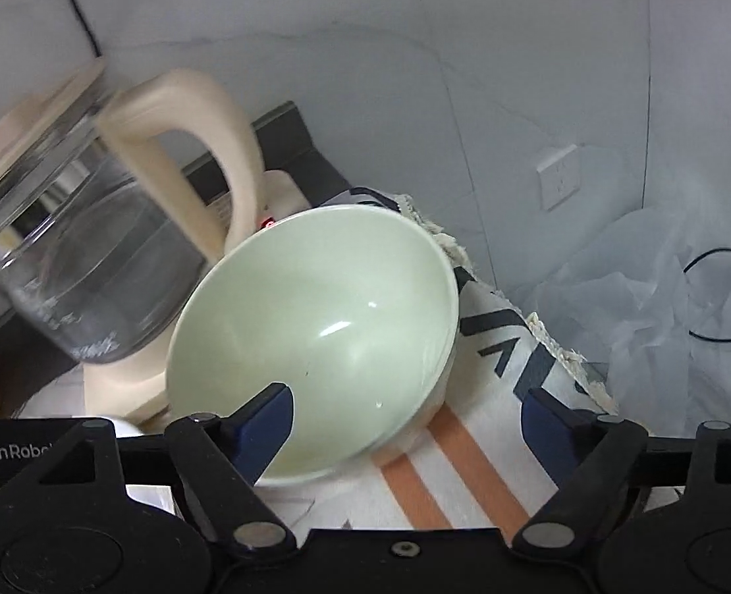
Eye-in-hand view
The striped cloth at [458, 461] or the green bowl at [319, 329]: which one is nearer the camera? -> the striped cloth
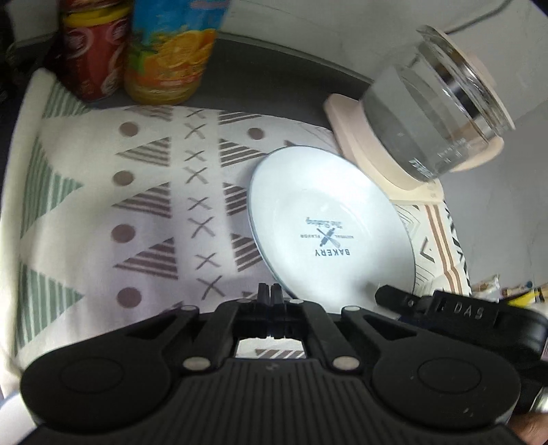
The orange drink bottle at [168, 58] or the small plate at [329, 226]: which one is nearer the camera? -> the orange drink bottle
